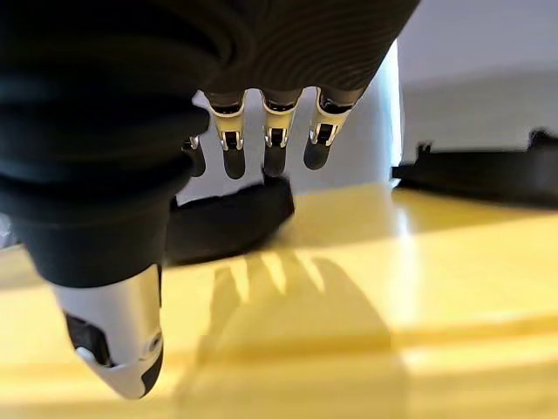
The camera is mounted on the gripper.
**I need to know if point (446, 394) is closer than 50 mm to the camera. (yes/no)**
No.

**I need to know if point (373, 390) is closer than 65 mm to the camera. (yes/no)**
No.

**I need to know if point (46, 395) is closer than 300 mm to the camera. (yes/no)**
Yes.

